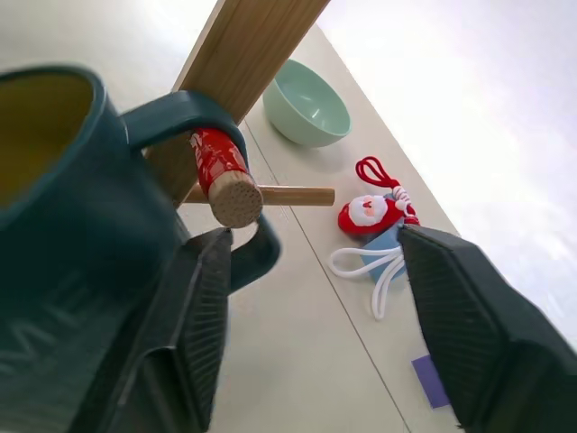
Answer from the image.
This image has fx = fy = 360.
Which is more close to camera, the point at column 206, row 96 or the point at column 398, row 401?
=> The point at column 206, row 96
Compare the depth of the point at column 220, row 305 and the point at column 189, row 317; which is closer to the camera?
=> The point at column 189, row 317
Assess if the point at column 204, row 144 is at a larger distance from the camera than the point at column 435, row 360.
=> Yes
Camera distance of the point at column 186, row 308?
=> 64 mm
